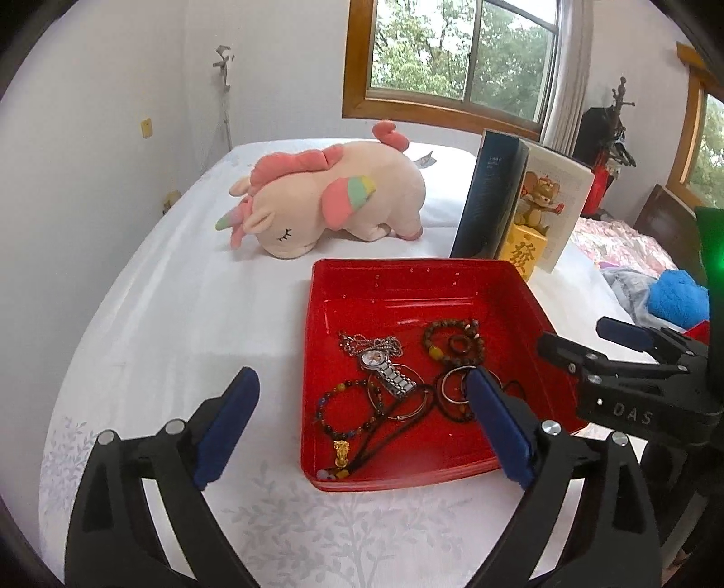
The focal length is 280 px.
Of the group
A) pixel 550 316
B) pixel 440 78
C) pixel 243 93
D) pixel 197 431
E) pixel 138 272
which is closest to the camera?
pixel 197 431

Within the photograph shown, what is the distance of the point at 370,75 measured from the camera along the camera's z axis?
1.318 metres

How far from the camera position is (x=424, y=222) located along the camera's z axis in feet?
1.659

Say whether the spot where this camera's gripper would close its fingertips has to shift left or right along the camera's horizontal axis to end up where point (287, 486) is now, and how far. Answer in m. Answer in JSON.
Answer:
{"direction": "left", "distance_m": 0.065}

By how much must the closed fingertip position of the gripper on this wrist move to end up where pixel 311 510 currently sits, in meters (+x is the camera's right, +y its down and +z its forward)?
(-0.042, 0.142, 0.048)

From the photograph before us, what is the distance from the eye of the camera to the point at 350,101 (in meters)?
1.399

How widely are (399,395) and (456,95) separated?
1.999m

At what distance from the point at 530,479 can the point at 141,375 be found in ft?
1.224

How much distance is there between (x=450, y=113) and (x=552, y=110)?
81.1 centimetres

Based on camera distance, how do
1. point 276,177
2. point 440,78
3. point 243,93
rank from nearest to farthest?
point 276,177 < point 243,93 < point 440,78

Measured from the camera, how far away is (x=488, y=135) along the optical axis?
10.65 inches

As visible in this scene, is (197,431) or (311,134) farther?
(311,134)

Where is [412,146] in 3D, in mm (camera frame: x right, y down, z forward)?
(194, -592, 963)

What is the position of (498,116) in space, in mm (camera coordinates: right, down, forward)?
(985, -1313, 1524)

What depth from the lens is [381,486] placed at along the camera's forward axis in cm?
16.9

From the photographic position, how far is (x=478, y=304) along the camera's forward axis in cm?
35.8

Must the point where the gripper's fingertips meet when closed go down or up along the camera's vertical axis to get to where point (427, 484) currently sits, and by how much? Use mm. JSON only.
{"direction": "down", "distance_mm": 121}

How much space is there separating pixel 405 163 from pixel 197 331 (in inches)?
14.68

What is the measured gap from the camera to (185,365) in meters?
0.267

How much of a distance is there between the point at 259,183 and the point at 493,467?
0.402 m

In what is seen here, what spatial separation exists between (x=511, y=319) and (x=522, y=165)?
0.193 metres

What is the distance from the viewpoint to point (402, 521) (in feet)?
0.572

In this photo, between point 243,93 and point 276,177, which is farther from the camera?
point 243,93

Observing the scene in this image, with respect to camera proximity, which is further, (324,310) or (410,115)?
(410,115)

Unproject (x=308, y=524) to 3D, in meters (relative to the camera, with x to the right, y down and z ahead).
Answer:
(-0.045, 0.187, 0.169)

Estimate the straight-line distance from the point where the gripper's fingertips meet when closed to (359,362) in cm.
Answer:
16.2

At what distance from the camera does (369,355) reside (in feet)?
0.924
